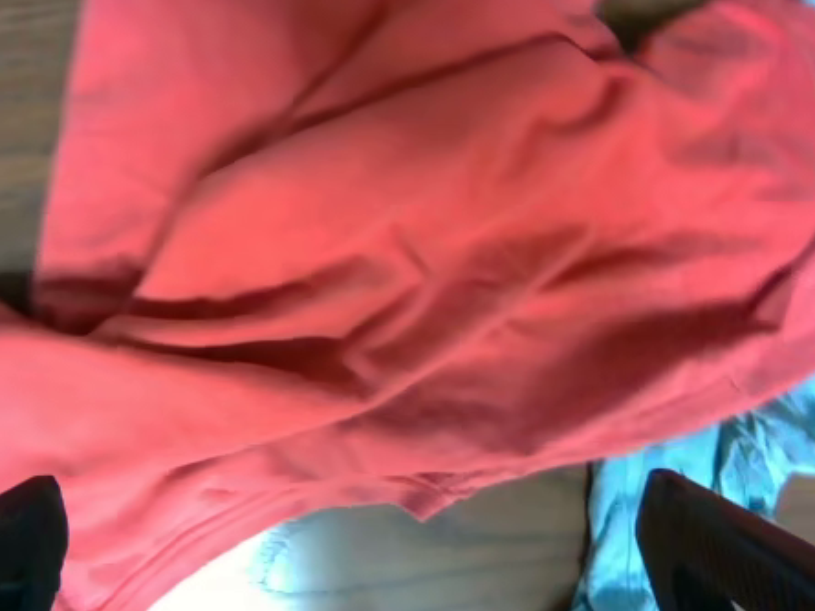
[INFO] the red cloth seen at (455, 249) distance along gripper axis: 9 inches
[INFO] the red cloth seen at (455, 249) offset left or right: 2 inches to the right
